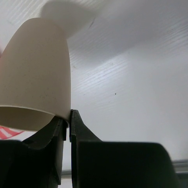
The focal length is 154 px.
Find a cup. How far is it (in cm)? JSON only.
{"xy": [34, 74], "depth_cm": 11.5}
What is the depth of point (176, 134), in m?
0.265
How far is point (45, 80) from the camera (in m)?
0.116
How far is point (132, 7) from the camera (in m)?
0.157
